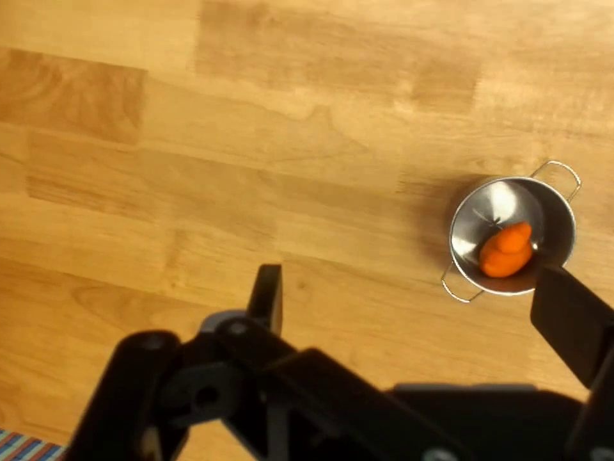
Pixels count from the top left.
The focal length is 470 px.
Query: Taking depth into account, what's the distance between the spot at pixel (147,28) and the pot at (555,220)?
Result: 0.420 metres
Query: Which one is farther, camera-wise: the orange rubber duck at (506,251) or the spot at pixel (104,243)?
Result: the spot at pixel (104,243)
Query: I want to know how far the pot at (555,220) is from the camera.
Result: 0.389 metres
